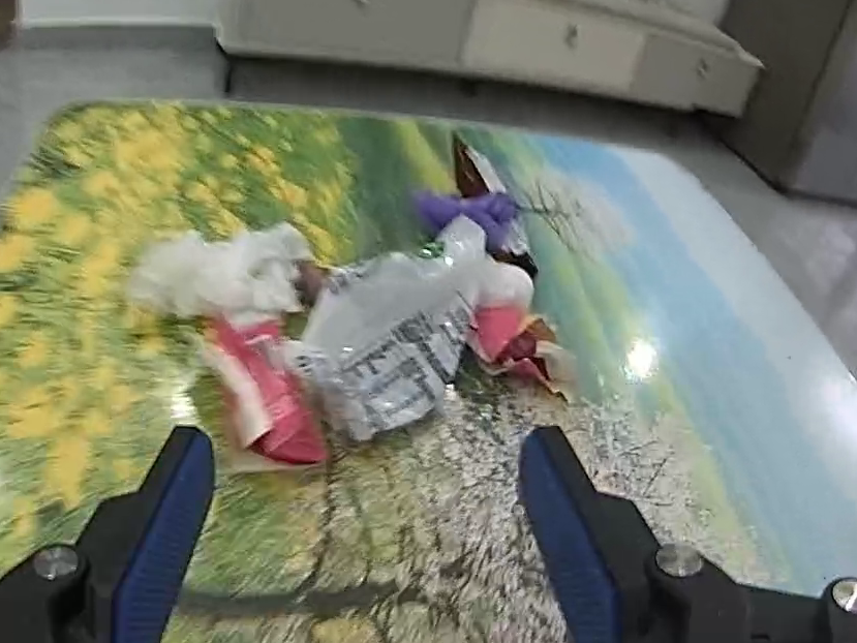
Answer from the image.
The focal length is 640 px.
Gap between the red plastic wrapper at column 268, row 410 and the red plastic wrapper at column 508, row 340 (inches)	3.6 in
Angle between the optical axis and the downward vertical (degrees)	49 degrees
